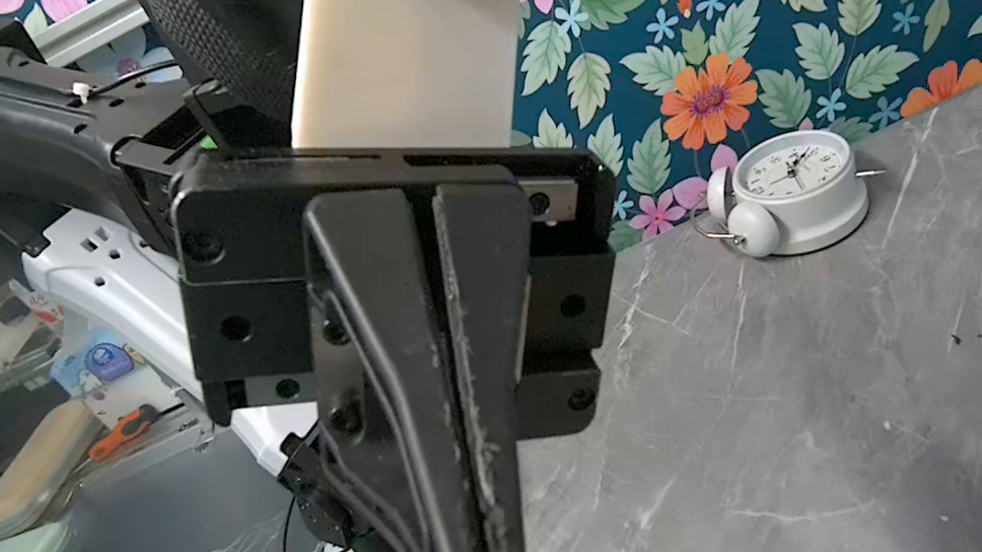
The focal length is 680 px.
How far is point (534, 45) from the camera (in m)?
0.679
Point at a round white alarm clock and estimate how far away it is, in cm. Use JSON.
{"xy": [791, 200], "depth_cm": 58.7}
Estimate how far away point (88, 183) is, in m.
0.281
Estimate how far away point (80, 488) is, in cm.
78.7
